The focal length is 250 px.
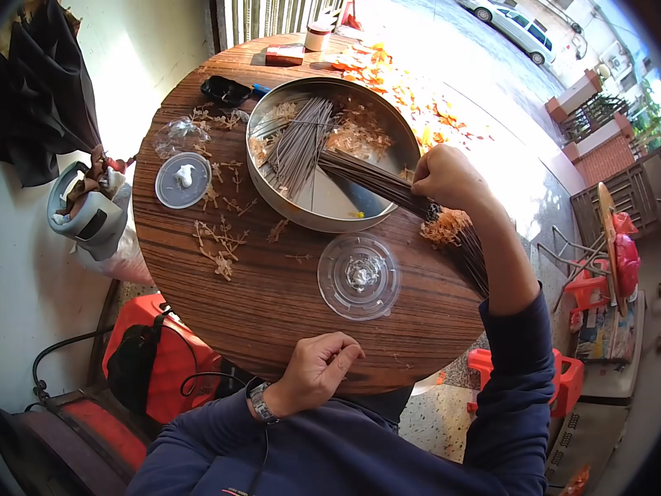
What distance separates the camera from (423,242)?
1.454 feet

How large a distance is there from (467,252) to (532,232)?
1.683m

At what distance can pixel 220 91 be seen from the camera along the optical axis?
40.1cm

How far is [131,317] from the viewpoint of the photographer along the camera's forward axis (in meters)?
0.486

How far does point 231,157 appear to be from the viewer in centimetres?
38.5

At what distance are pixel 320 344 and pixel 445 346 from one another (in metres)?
0.265

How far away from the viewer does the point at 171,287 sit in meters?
0.323

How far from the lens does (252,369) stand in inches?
12.90

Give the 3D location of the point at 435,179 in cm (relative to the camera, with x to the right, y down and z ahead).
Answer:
(13.3, -8.6, 29.3)

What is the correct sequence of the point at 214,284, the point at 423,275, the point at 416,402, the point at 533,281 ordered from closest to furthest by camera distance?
1. the point at 533,281
2. the point at 214,284
3. the point at 423,275
4. the point at 416,402

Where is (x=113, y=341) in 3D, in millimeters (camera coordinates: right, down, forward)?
(-575, 248, 450)

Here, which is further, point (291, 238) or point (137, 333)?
point (137, 333)

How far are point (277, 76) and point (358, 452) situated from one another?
2.285 feet

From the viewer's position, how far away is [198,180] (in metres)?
0.363

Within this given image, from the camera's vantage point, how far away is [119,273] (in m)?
0.516

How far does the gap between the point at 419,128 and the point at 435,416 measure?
1339 millimetres

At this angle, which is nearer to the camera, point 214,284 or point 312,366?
point 312,366

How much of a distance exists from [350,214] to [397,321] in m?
0.195

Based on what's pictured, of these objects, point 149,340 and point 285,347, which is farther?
point 149,340

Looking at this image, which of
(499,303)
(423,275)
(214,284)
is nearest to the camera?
(499,303)

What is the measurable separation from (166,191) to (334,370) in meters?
0.371

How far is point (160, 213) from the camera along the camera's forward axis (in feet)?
1.117

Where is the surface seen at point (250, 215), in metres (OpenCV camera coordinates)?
(-0.122, -0.050, 0.373)
